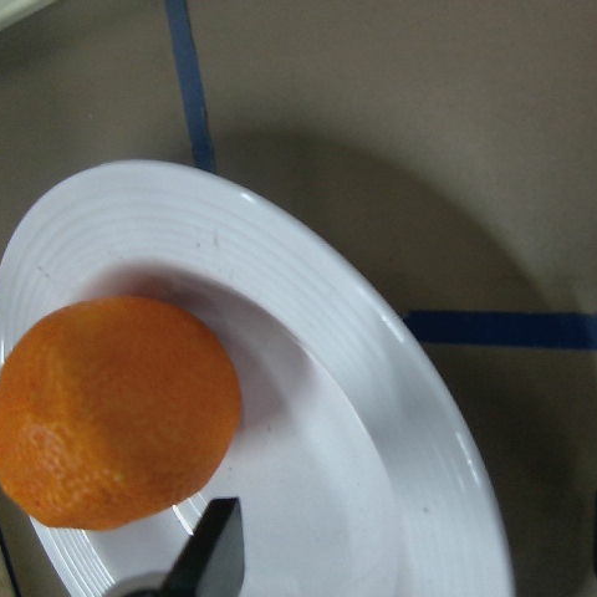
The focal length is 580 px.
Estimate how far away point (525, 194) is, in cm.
14.1
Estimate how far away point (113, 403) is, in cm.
15.4
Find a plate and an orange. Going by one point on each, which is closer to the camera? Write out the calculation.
Plate: pixel (353, 469), depth ≈ 18.2 cm
Orange: pixel (113, 417), depth ≈ 15.3 cm
Compare the depths: 15.3 < 18.2
Answer: orange
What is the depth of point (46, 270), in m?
0.201
